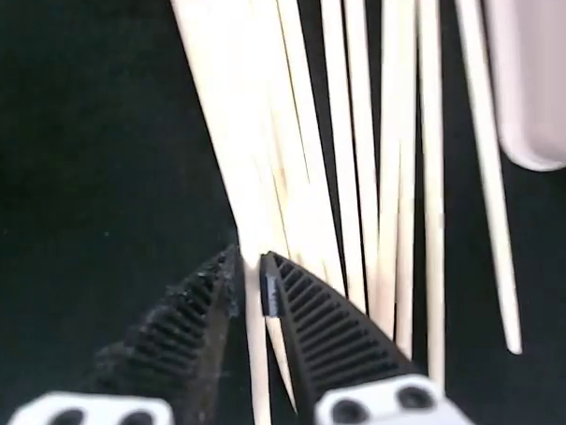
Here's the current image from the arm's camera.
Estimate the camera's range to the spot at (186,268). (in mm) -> The camera is 140 mm from the spot at (186,268).
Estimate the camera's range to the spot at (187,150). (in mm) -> The camera is 131 mm from the spot at (187,150).
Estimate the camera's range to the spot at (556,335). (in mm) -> The camera is 173 mm from the spot at (556,335).
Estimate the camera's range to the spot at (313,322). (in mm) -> The camera is 101 mm from the spot at (313,322).
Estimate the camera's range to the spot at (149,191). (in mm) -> The camera is 132 mm from the spot at (149,191).
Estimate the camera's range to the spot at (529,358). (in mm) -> The camera is 174 mm from the spot at (529,358).
